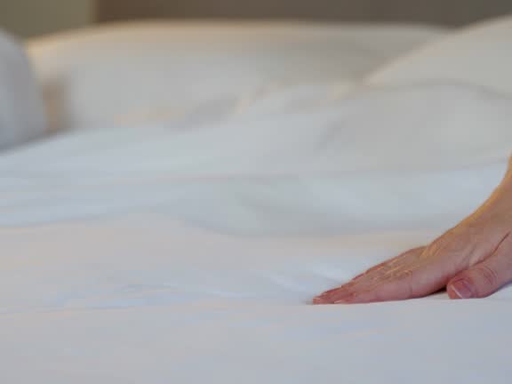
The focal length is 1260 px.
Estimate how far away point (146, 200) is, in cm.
93.3
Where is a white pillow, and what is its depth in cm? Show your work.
Position in the image: (196, 64)
Opposite edges: (44, 82), (435, 32)
Size in pixels = √((435 − 44)² + (82 − 32)²) = 394 px
Physical size ≈ 52.0 cm
Distance from the camera = focal length × physical size / size in pixels = 1260 × 52.0 / 394 = 166.3 cm
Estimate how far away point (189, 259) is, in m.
0.803
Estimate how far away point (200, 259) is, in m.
0.803
